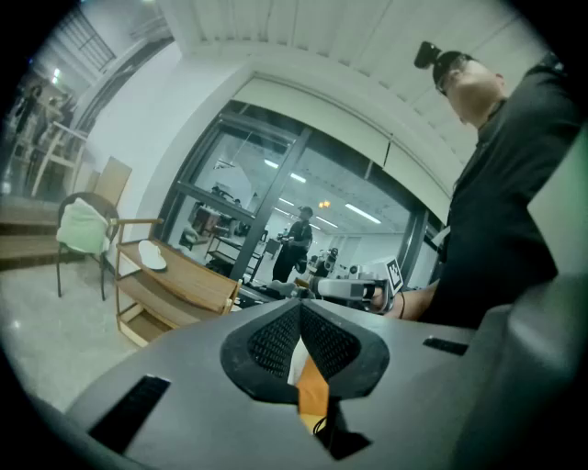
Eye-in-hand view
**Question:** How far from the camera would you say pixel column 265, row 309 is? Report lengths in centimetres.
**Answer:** 8.6 centimeters

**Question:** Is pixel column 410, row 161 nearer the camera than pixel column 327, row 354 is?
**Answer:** no

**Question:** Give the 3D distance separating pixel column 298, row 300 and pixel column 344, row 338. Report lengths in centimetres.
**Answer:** 4.6 centimeters

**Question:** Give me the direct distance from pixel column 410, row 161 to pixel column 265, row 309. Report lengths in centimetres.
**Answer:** 207.0 centimeters

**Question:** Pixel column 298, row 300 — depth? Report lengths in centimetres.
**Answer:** 10.1 centimeters

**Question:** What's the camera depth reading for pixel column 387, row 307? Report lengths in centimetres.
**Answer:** 21.1 centimeters

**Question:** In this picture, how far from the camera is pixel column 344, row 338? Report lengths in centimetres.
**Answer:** 6.2 centimeters

